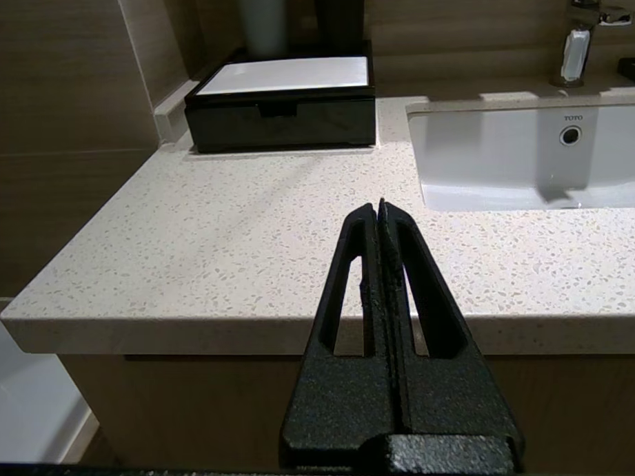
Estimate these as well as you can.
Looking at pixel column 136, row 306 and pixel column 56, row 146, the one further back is pixel column 56, row 146.
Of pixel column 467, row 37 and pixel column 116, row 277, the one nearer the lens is pixel column 116, row 277.
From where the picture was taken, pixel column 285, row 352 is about 32.6 cm away.
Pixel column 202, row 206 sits 44.1 cm from the camera.
